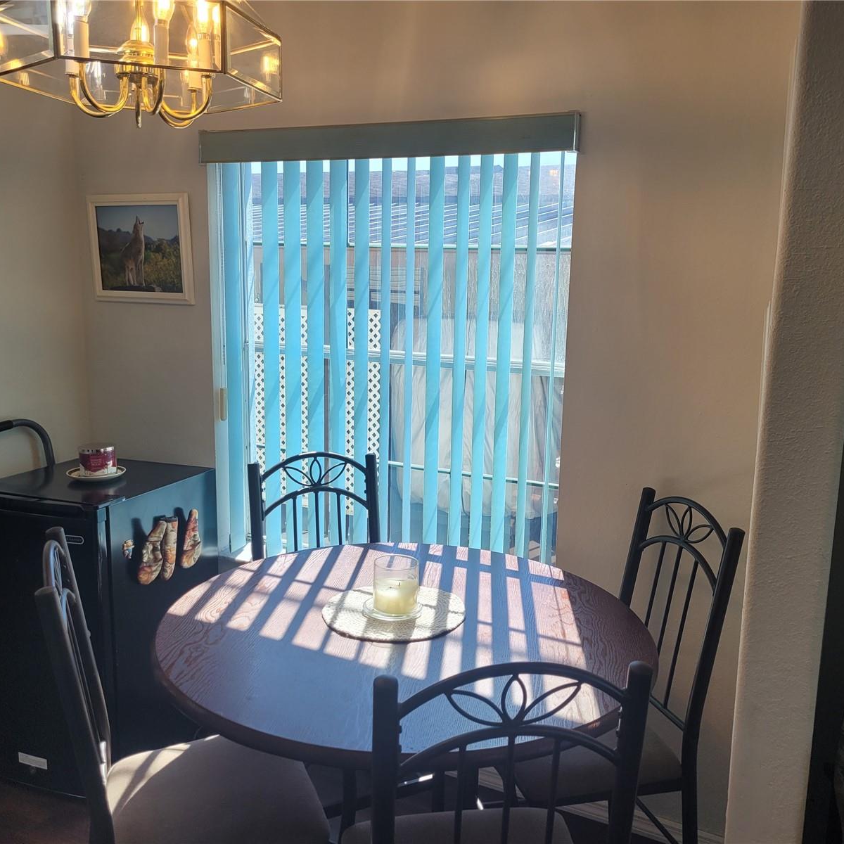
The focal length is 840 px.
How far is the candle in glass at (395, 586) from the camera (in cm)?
188.3
